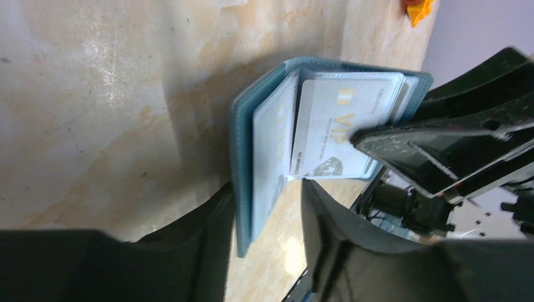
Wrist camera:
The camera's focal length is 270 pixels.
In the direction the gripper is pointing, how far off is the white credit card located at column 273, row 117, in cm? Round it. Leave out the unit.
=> 2
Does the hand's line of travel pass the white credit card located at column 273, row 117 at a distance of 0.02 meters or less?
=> No.
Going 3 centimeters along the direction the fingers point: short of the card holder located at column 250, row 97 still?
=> No.
